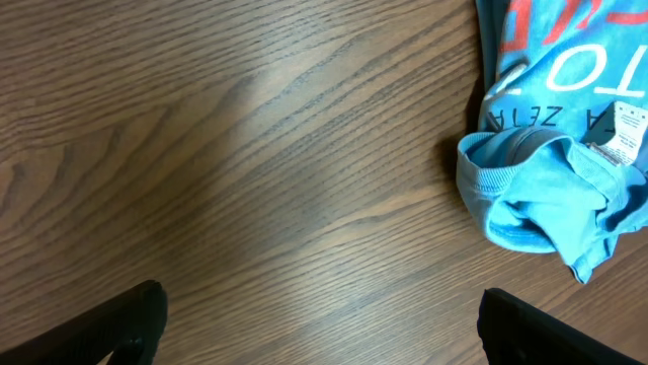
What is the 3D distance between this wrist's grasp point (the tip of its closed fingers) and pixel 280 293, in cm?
17.0

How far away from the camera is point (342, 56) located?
8.75 inches

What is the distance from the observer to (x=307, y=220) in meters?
0.245

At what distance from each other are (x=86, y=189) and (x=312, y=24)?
178 millimetres

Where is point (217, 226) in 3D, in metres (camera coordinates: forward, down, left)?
(0.230, 0.030, 0.076)

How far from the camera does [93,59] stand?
190mm

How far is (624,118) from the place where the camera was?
0.228 m

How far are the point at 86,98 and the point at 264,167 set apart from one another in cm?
11.3

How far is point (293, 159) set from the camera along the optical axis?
0.759ft

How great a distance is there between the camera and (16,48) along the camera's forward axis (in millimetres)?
181

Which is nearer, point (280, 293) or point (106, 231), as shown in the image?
point (106, 231)

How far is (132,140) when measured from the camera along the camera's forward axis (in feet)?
0.672

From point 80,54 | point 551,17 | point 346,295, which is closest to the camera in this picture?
point 80,54

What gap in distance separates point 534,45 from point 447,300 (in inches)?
8.43

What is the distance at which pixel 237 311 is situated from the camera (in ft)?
0.818

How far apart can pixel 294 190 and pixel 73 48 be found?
0.510ft

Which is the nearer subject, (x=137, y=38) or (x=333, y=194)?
(x=137, y=38)

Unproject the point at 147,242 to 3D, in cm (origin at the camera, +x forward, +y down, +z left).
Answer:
(22.2, 4.0, 12.1)

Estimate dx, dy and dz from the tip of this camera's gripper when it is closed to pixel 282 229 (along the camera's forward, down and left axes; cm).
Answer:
(14.7, 0.0, 3.0)

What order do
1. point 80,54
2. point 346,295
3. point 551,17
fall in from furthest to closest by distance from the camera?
point 346,295 → point 551,17 → point 80,54

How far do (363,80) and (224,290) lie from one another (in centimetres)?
18.2

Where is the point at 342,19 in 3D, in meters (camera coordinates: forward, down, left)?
(0.217, -0.108, -0.012)

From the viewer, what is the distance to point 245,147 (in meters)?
0.222

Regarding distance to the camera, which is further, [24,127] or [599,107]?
[599,107]

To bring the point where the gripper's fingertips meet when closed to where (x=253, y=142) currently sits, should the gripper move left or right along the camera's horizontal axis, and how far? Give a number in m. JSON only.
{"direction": "left", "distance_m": 0.047}

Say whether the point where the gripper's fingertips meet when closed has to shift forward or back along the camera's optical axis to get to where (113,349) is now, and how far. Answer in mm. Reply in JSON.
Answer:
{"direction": "back", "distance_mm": 22}

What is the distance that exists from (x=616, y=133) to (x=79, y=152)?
0.355 metres
